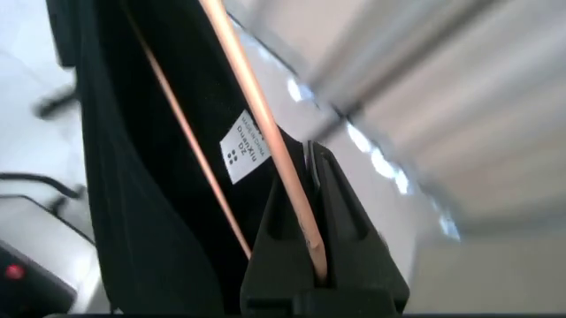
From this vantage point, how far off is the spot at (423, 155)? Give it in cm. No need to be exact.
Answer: 145 cm
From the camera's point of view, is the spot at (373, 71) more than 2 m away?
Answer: No
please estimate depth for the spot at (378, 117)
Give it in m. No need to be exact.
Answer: 1.46 m
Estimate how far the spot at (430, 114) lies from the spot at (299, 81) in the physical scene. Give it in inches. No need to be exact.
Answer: 26 in
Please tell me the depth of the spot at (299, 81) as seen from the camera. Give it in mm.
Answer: 1516 mm
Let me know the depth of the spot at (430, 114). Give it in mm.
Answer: 1289 mm
